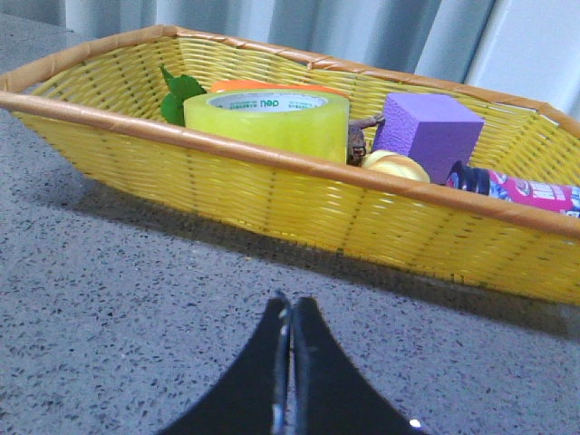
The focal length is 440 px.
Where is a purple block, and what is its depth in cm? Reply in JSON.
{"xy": [430, 134], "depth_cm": 34.5}
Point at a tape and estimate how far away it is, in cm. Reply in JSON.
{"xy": [267, 123], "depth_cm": 25.1}
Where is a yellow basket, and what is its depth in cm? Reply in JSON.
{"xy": [271, 205], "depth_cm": 23.9}
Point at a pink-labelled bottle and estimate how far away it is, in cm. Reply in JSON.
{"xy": [520, 190], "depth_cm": 27.3}
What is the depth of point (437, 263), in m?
0.24
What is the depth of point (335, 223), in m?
0.24
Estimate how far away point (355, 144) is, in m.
0.35
